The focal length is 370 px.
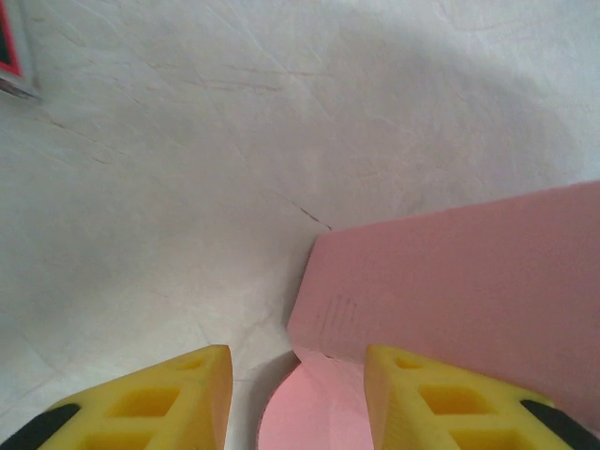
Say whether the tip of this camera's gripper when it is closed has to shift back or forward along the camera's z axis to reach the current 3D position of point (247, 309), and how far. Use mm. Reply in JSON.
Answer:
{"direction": "forward", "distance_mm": 43}

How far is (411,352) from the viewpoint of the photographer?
0.294 ft

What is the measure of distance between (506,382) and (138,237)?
10.6cm

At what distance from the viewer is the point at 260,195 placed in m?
0.140

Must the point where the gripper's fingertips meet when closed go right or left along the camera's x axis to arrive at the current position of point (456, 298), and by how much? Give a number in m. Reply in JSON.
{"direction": "right", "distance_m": 0.037}

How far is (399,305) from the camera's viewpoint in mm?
99

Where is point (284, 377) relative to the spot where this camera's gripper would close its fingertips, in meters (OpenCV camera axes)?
(-0.005, 0.024, 0.051)

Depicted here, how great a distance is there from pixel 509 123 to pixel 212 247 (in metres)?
0.204

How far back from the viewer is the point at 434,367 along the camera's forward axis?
76 millimetres

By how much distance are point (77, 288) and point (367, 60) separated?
0.488 feet

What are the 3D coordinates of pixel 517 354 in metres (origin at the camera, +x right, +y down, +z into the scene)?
(0.043, 0.025, 0.070)

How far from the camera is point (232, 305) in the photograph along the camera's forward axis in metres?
0.134

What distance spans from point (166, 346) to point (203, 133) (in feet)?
0.241

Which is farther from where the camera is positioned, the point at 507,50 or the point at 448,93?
the point at 507,50

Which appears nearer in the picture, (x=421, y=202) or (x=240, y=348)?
(x=240, y=348)

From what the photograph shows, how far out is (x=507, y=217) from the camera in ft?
0.277

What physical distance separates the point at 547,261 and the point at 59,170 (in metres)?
0.127

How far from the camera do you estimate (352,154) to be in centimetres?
16.3

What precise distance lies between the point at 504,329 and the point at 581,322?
13 millimetres

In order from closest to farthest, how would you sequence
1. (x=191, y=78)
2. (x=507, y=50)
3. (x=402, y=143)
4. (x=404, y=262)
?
(x=404, y=262), (x=191, y=78), (x=402, y=143), (x=507, y=50)

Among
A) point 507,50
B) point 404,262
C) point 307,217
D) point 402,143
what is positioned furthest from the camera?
point 507,50

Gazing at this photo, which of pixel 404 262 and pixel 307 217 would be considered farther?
pixel 307 217

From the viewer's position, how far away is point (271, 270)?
0.142 metres

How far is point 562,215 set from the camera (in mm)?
76

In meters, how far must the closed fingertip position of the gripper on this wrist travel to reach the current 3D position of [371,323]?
0.025

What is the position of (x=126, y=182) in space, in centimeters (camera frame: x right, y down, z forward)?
(-5.3, -1.4, 11.6)

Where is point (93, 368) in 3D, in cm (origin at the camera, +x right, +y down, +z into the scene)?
(-6.1, 4.3, 11.0)
